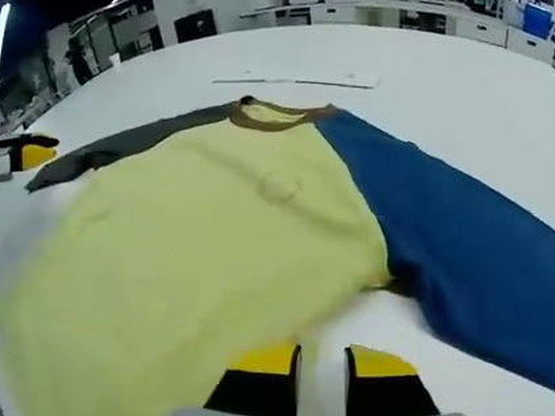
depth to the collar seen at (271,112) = 31.2 cm
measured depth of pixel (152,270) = 18.2 cm
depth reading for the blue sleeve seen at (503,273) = 12.5 cm
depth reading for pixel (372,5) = 165.0 cm
